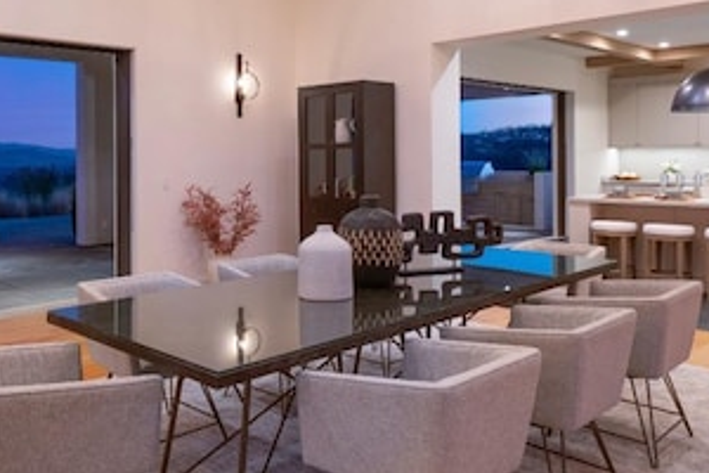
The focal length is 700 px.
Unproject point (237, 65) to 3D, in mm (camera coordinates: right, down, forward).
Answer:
(-1125, -1641, 6452)

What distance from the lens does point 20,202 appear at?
1262 centimetres

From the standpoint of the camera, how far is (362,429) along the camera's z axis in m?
2.00

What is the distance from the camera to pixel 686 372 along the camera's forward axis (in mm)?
4382

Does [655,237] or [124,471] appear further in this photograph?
[655,237]

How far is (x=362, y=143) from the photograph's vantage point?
20.2ft

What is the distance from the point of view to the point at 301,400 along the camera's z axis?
210 cm

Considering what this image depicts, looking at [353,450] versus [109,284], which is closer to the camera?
[353,450]

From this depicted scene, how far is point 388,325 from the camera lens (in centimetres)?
236

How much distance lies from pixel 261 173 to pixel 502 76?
145 inches

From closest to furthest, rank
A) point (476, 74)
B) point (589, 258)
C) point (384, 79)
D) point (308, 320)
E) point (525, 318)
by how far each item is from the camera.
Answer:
point (308, 320)
point (525, 318)
point (589, 258)
point (384, 79)
point (476, 74)

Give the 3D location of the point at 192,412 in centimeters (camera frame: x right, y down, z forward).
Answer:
(-83, 88, 363)

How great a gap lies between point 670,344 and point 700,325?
2.83 meters

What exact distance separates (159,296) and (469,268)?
1474 mm

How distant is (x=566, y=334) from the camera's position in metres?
2.44

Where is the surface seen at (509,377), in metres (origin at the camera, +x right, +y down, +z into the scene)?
(0.41, 0.37, 2.03)

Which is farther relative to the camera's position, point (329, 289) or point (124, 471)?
point (329, 289)

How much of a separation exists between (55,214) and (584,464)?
12.0 metres

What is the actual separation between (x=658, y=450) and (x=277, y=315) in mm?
1841

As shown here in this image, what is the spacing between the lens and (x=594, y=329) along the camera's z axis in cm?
246

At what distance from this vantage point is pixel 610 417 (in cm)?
369

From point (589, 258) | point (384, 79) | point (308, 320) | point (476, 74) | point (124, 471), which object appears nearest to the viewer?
point (124, 471)

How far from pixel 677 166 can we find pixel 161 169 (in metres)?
7.85
